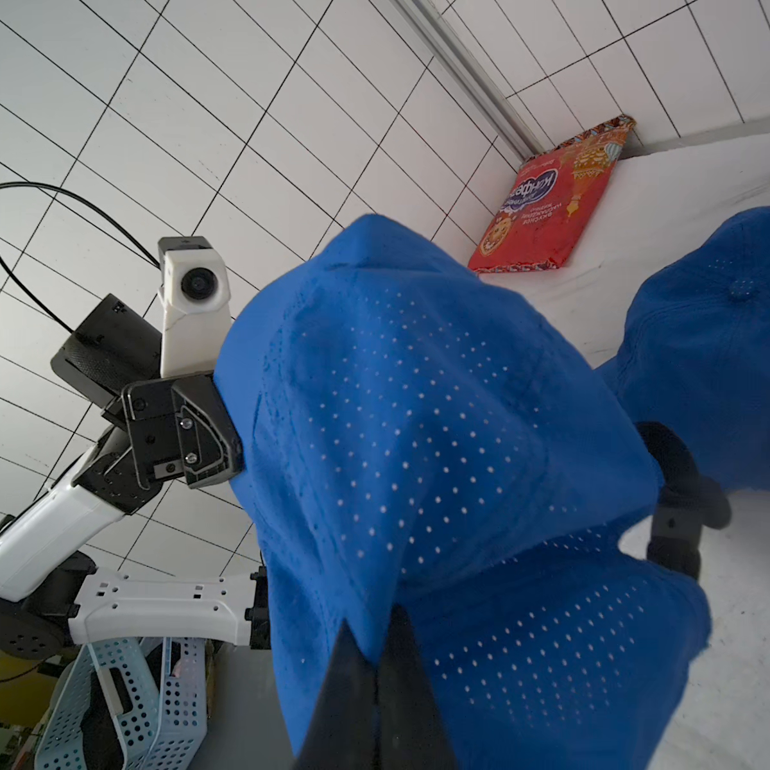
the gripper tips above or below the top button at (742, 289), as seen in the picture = below
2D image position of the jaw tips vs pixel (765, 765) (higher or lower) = higher
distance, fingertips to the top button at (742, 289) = 14.4 in
